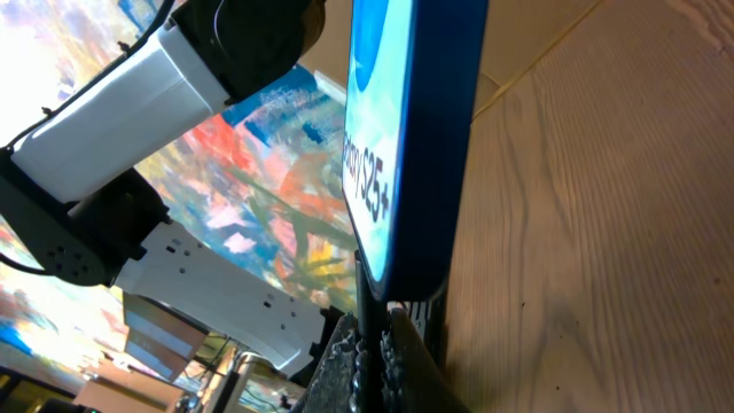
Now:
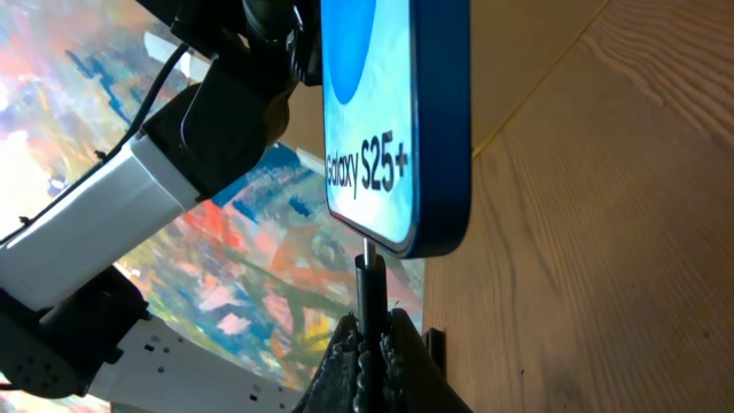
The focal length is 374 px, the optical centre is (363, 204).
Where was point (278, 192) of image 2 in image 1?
[291, 115]
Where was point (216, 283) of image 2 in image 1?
[224, 203]
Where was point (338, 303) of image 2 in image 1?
[343, 232]
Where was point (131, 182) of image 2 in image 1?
[158, 78]
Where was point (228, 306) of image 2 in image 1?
[235, 226]
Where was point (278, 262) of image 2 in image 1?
[286, 187]
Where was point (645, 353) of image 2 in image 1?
[650, 295]
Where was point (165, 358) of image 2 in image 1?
[186, 260]
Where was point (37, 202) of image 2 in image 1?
[46, 105]
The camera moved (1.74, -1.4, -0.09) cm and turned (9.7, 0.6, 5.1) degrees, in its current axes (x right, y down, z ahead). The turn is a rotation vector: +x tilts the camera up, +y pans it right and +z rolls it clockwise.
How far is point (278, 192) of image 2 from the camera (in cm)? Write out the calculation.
Same point in image 1: (291, 115)
Lens distortion: small
With the camera's turn undone = (291, 115) rotated by (-9.7, -0.6, -5.1) degrees = (284, 186)
Shift in x = 284 - 278 = 6 px, too small to triangulate
Depth ≈ 92.3 cm
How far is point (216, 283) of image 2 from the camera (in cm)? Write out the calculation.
Same point in image 1: (224, 203)
Lens distortion: small
With the camera's turn undone = (224, 203) rotated by (-9.7, -0.6, -5.1) degrees = (220, 280)
Shift in x = 220 - 216 = 4 px, too small to triangulate
Depth ≈ 116.9 cm
